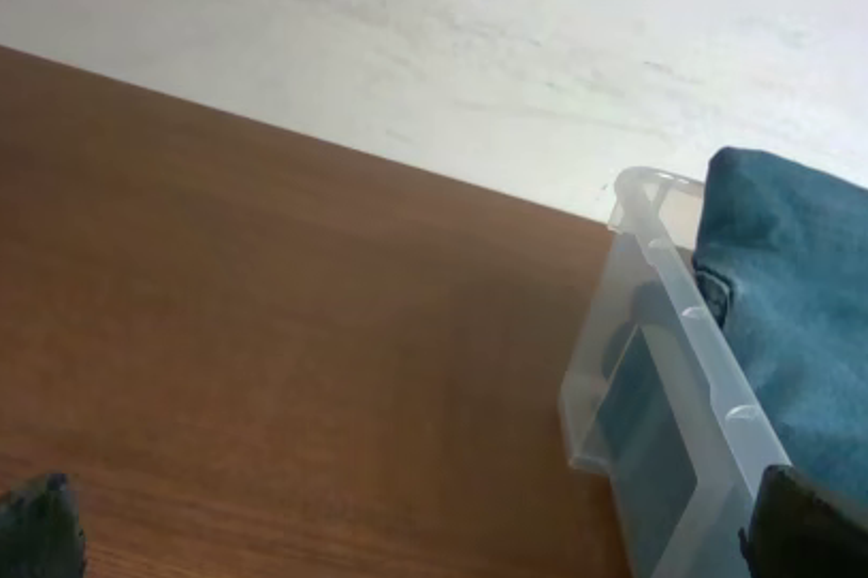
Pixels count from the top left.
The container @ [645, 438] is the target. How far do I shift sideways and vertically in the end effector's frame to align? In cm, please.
Shift 10.1 centimeters to the right and 13.7 centimeters down.

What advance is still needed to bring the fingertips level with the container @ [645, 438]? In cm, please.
About 17.5 centimeters along the axis.

